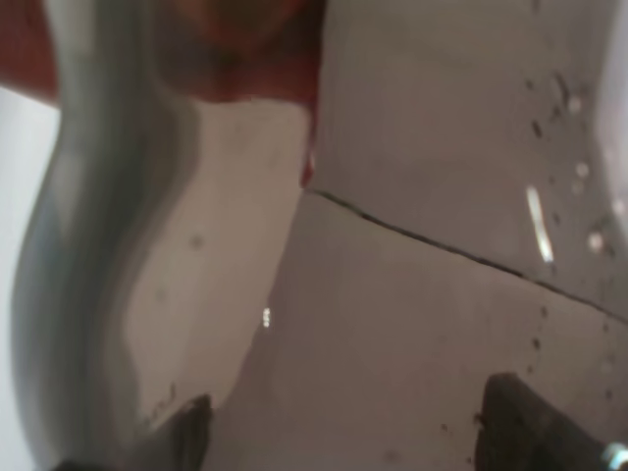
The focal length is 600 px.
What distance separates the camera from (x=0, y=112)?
0.900 feet
